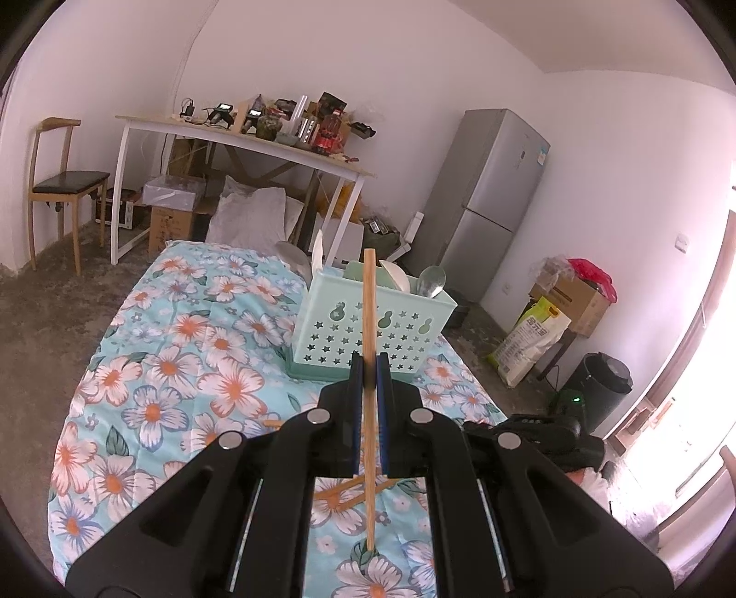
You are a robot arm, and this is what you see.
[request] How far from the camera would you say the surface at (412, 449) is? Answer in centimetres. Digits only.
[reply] 7.1
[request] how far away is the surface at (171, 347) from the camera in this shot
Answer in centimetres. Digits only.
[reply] 25.5
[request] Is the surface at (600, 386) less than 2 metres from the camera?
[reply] Yes
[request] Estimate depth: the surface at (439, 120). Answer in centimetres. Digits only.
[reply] 218.4
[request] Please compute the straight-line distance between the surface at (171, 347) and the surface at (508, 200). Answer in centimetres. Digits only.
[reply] 239.0
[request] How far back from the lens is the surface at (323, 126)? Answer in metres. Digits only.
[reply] 1.387
